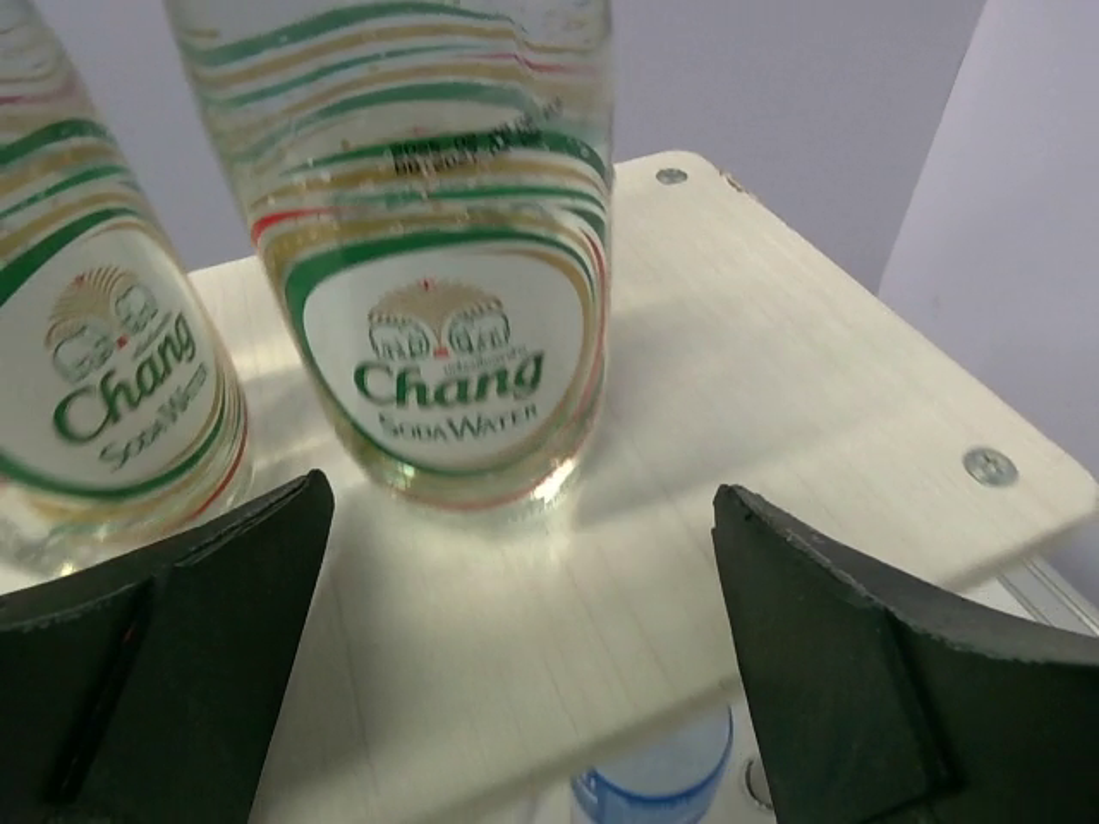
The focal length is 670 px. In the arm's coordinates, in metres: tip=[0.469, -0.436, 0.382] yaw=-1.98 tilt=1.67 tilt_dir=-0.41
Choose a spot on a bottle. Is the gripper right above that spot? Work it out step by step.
Bottle: at (414, 150)
Where the gripper would land: (520, 496)
Gap right in the image: about -0.010 m
Gap up in the image: about -0.004 m
Image right, in the arm's axes = (cos(yaw), sin(yaw)) = (cos(-1.98), sin(-1.98)) = (-0.398, -0.917)
Image up, in the arm's axes = (-sin(yaw), cos(yaw)) = (0.917, -0.398)
Move = gap right * image right + gap up * image up = -0.010 * (-0.398, -0.917) + (-0.004) * (0.917, -0.398) = (0.000, 0.011) m
Goal = tip + move = (0.469, -0.436) + (0.000, 0.011) = (0.469, -0.425) m
Distance to move = sqrt(0.000^2 + 0.011^2) = 0.011 m
Lined up (within 0.02 m)? 0.011 < 0.02, so yes
